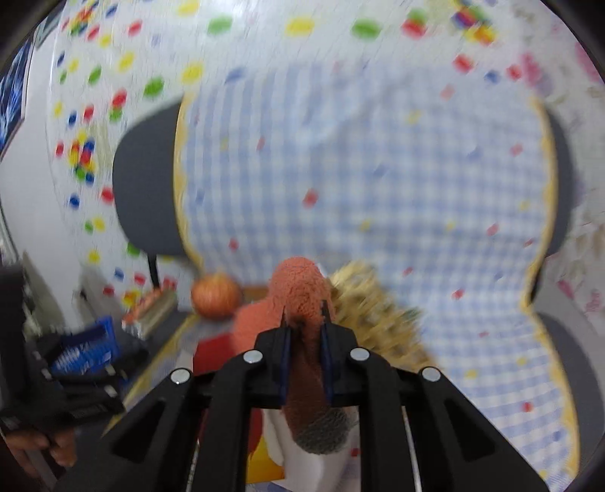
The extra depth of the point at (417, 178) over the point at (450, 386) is 0.182 m.
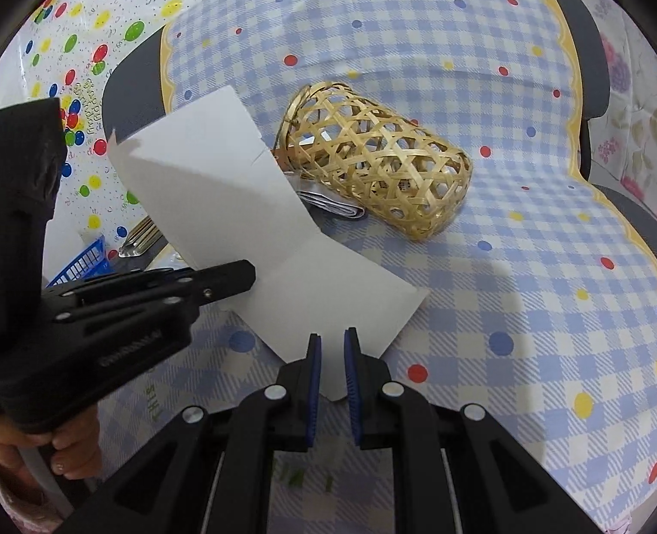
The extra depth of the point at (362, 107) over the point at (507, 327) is 0.044 m.
